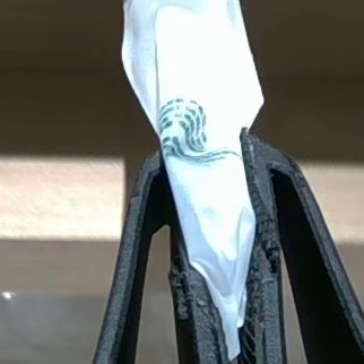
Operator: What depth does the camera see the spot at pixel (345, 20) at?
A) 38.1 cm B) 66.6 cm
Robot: A)
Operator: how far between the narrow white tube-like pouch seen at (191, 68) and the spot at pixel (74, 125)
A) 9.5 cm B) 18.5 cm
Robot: B)
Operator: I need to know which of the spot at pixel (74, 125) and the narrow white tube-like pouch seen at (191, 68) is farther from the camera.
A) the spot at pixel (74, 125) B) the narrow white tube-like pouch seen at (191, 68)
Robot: A)
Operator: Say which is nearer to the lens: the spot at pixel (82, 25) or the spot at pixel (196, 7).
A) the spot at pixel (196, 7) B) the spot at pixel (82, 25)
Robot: A)
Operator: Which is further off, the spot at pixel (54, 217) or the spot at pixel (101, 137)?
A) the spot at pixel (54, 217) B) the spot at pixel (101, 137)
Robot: B)
